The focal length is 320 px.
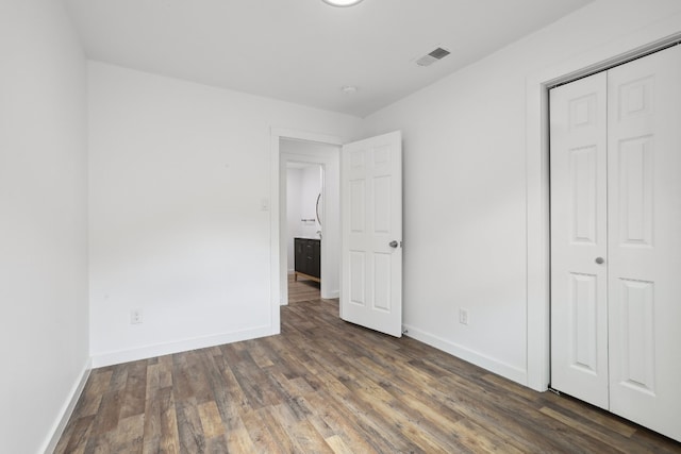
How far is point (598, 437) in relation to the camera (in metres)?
1.70

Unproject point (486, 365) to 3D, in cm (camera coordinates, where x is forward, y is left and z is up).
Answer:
(250, -113, -107)

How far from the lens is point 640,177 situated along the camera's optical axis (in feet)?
5.83

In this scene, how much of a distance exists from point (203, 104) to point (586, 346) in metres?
3.49

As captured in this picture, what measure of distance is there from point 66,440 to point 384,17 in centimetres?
299

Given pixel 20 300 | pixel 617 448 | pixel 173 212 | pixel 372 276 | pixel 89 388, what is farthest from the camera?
pixel 372 276

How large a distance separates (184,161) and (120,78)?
2.59 feet

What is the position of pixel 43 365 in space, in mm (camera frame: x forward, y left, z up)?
(1527, 1399, -651)

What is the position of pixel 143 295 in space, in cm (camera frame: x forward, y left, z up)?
(274, 167, -58)

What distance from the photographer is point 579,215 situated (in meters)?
2.03

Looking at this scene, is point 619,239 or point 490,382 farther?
point 490,382

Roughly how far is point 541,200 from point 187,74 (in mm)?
2970

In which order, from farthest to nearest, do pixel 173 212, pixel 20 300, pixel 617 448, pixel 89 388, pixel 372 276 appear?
pixel 372 276
pixel 173 212
pixel 89 388
pixel 617 448
pixel 20 300

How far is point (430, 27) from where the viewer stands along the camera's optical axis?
2.14 metres

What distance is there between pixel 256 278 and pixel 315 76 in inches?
77.9

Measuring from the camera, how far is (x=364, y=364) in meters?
2.61

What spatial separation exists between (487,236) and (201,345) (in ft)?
8.67

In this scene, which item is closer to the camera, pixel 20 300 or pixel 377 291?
pixel 20 300

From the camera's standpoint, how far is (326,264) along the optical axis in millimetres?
4938

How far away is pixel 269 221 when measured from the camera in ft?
10.8

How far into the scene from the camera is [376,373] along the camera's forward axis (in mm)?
2439

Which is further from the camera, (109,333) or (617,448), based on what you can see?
(109,333)

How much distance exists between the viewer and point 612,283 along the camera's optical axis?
1.89m
